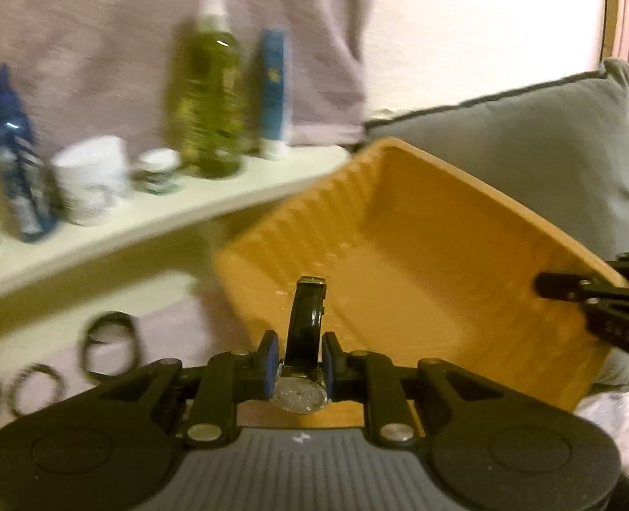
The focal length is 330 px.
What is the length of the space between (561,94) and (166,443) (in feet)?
1.360

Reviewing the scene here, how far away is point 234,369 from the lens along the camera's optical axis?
0.091m

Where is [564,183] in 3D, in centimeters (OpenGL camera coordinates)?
(25.0, 7.2, -25.3)

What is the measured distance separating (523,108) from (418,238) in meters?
0.194

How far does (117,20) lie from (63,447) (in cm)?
29.6

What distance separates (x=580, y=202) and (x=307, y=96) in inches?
12.49

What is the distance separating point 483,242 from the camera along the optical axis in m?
0.253

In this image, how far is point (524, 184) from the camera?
0.281m

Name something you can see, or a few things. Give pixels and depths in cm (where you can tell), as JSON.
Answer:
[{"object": "bangle", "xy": [37, 387]}, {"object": "wristwatch", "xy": [299, 396], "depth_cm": 11.8}, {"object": "orange plastic tray", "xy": [420, 262], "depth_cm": 30.1}]

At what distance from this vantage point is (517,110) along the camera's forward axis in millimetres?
284

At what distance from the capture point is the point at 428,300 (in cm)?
27.4

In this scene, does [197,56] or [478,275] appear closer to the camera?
[197,56]

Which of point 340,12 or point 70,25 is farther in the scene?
point 340,12

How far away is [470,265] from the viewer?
27.0cm

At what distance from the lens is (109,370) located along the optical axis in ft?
0.743

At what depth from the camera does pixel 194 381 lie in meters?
0.085

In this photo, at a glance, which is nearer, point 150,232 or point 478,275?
point 150,232

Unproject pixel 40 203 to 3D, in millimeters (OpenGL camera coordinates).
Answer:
(-220, 43, -195)
